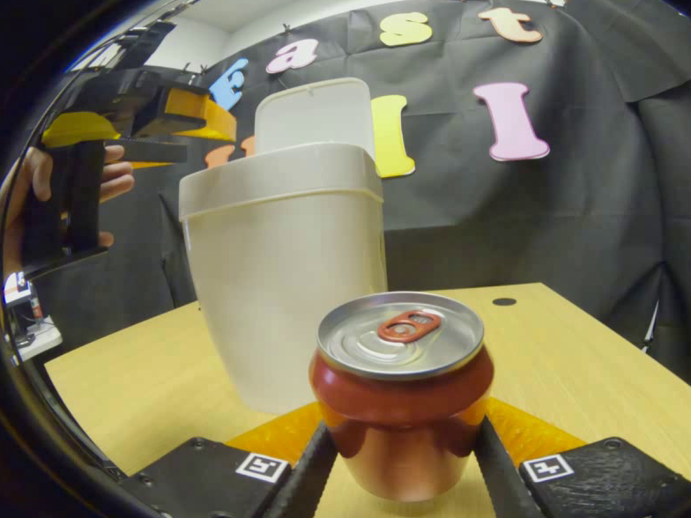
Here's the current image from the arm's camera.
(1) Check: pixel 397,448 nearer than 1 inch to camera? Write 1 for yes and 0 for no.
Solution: 0
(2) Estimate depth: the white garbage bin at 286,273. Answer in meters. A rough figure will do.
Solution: 0.23 meters
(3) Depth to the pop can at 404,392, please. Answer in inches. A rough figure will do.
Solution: 3 inches
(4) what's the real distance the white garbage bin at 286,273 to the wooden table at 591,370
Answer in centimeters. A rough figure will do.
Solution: 37 centimeters
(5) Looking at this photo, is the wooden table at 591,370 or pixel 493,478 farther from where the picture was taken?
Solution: the wooden table at 591,370
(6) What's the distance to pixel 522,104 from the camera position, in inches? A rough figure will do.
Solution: 22 inches
